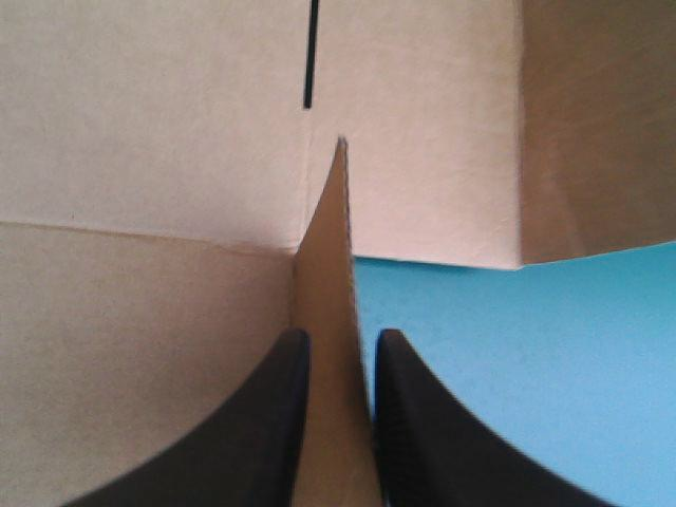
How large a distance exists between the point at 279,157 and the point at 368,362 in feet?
0.313

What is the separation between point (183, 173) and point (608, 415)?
23.8 cm

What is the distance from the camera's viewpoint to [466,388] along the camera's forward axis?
23.9 cm

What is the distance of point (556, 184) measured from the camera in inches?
9.95

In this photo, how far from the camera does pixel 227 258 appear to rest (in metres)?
0.209

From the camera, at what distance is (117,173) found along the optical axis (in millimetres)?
199

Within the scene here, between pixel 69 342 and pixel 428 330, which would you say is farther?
pixel 428 330

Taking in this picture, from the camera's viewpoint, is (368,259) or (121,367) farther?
(368,259)

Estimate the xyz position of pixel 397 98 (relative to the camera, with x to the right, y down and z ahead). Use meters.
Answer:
(0.029, -0.063, 0.253)

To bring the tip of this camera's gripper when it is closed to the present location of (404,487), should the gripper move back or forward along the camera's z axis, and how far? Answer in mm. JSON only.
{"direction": "back", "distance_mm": 38}

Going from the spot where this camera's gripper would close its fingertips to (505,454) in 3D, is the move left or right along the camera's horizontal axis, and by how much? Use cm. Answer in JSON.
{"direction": "right", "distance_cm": 2.2}

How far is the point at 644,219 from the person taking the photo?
0.212 metres

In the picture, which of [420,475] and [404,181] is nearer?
[420,475]

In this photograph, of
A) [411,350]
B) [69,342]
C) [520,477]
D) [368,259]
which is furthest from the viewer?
[368,259]

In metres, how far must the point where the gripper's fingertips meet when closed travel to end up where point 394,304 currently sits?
0.113

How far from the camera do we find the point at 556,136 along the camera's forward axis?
0.257m

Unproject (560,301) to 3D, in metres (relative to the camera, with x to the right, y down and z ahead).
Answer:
(0.114, 0.037, 0.269)

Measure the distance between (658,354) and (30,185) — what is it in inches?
12.35

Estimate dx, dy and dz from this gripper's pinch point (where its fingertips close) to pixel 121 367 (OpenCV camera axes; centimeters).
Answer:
(-7.8, 1.7, 6.6)

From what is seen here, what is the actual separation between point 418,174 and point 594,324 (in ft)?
0.407

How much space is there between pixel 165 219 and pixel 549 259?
0.175 meters

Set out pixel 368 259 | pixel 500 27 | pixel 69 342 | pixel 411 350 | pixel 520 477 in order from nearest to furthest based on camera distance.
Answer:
pixel 520 477, pixel 411 350, pixel 69 342, pixel 368 259, pixel 500 27

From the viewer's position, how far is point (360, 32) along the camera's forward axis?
25.2 cm

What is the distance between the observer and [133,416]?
186 millimetres

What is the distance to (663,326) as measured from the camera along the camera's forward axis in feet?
0.961

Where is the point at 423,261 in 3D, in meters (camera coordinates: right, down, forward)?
(0.040, 0.015, 0.241)

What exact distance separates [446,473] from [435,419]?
0.015 m
